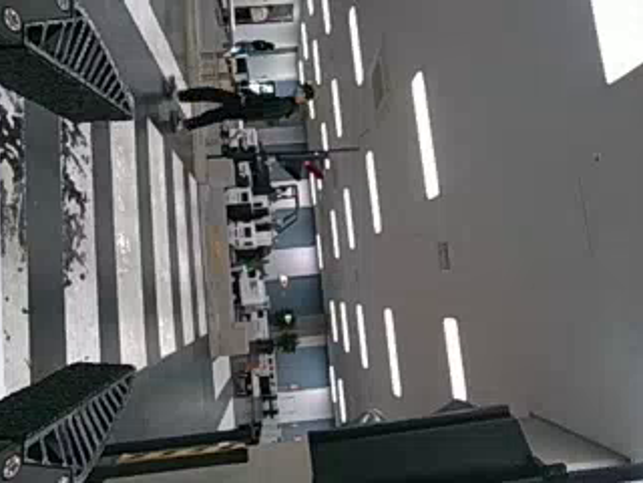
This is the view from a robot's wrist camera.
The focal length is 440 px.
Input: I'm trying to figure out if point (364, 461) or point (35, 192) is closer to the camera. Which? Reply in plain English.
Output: Pretty sure it's point (364, 461).
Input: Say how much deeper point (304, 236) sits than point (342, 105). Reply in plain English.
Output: Point (304, 236) sits 16.4ft further back.
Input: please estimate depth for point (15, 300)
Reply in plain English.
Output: Maybe 5.7ft.
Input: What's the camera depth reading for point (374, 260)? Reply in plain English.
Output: Estimated at 23.8ft.
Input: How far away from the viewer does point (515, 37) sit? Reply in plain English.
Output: Approximately 9.1ft.
